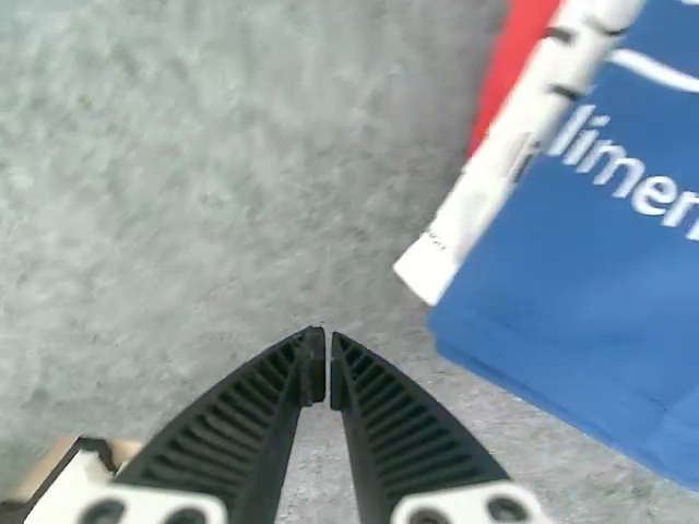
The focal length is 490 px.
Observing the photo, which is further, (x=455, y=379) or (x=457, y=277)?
(x=455, y=379)

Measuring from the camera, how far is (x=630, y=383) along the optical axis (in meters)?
0.18

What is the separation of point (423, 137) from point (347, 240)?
59 mm

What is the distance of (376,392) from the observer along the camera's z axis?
0.361 ft

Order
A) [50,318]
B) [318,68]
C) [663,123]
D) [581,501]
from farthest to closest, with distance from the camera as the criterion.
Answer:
[581,501], [50,318], [318,68], [663,123]

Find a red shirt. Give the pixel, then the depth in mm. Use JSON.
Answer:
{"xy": [513, 66], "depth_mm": 191}

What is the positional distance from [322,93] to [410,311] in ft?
0.37

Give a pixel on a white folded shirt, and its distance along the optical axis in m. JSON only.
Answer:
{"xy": [492, 197], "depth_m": 0.195}

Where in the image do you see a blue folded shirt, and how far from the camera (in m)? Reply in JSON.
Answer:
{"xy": [590, 274], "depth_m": 0.177}

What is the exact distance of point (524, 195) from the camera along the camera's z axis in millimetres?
174

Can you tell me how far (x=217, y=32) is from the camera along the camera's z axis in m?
0.20

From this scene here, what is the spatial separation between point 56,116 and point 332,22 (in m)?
0.12

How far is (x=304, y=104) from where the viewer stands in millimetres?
215

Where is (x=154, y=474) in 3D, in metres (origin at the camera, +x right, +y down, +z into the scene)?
(-0.034, 0.035, 0.081)

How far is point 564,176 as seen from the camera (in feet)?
0.56

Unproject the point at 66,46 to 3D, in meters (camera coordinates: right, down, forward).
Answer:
(-0.121, -0.089, 0.202)

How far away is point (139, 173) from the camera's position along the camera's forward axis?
0.722 ft

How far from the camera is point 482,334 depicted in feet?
0.60

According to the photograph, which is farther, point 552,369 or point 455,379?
point 455,379

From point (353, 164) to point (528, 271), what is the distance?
0.09m
